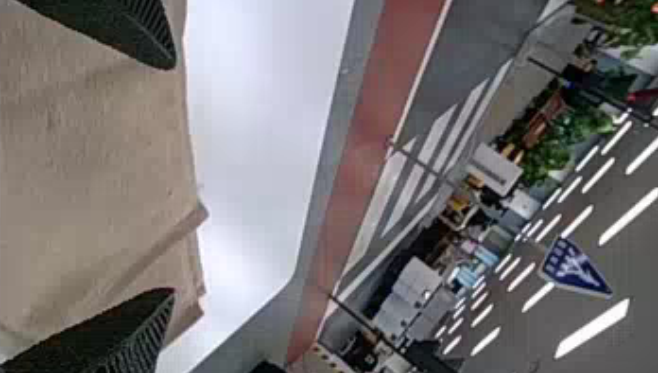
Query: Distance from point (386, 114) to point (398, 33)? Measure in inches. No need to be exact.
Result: About 31 in.
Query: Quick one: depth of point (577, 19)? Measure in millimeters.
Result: About 7728 mm.
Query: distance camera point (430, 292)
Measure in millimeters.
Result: About 8414 mm.
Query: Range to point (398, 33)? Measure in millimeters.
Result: About 2596 mm.
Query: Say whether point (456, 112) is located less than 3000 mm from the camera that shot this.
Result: No.
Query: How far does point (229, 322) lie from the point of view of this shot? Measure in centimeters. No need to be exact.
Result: About 71 cm.
